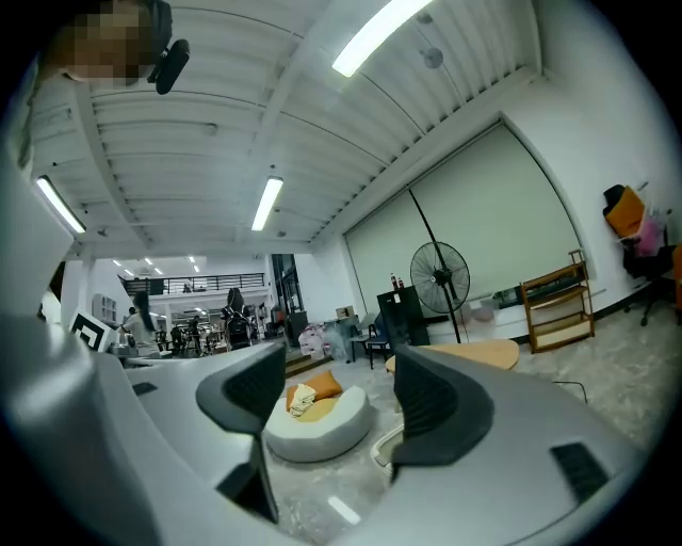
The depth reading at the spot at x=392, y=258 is 9.0 feet.
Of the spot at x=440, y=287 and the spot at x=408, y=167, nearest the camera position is the spot at x=440, y=287.
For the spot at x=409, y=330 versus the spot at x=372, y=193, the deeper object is the spot at x=372, y=193.
